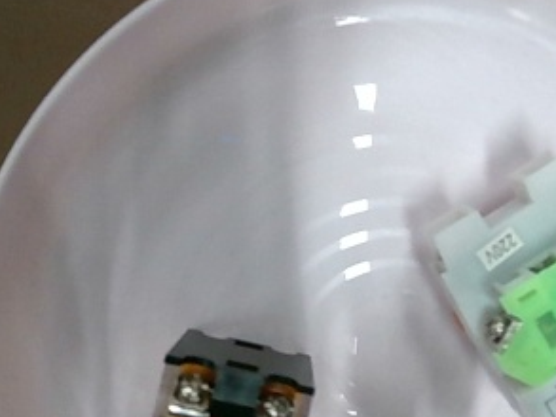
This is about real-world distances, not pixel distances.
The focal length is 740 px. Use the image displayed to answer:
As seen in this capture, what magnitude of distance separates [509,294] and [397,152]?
0.132 ft

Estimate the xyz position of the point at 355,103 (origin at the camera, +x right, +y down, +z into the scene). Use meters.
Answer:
(0.017, -0.022, 0.158)

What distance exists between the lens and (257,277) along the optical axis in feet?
0.537

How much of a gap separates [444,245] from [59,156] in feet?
0.261

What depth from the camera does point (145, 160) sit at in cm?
15.7

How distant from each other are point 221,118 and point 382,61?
36 mm

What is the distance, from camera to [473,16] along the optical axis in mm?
152

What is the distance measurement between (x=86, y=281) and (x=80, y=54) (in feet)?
0.157

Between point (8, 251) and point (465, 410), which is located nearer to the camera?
point (8, 251)

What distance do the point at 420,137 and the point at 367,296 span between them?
0.123 ft

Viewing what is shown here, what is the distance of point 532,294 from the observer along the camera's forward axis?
14.0cm

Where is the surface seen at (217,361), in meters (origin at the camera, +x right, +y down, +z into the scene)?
(-0.012, 0.030, 0.141)

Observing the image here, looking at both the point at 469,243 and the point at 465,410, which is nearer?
the point at 469,243

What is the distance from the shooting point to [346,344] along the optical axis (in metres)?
0.167

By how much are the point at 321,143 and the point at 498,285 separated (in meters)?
0.048

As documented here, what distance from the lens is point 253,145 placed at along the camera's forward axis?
159 mm

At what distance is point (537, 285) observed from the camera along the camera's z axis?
0.140m

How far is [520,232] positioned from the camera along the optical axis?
0.481 ft

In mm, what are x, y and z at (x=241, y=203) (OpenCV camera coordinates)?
(-8, -1, 161)

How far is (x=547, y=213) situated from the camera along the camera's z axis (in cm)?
14.6
